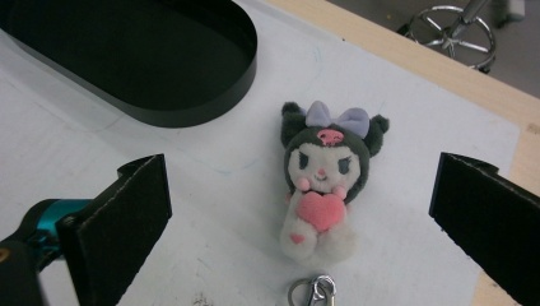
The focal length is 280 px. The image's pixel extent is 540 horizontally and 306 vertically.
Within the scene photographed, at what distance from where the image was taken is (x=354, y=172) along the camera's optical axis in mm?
189

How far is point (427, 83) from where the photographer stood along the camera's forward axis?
28.8 centimetres

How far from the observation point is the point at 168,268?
0.206m

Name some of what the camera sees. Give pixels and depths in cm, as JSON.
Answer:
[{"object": "small plush doll", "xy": [325, 185], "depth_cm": 18.9}, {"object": "metal clasp", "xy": [312, 291], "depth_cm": 19.8}]

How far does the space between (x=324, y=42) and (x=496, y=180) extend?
10.59 inches

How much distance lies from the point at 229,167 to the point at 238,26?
0.527 feet

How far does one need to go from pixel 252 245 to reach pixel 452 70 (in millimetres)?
300

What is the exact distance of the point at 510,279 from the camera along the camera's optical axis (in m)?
0.067

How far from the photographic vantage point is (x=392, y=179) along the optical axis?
0.242m

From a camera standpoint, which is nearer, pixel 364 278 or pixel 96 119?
pixel 364 278

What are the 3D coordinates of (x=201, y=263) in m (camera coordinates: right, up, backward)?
(-0.051, -0.084, -0.209)

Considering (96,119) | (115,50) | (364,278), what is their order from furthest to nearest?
1. (115,50)
2. (96,119)
3. (364,278)

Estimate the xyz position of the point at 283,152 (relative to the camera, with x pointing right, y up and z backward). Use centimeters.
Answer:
(1.2, 0.0, -25.0)

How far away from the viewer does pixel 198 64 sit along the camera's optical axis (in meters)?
0.285

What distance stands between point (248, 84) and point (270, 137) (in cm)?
5.6

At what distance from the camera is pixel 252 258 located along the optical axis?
8.32 inches

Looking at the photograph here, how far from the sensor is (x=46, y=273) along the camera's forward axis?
201 mm
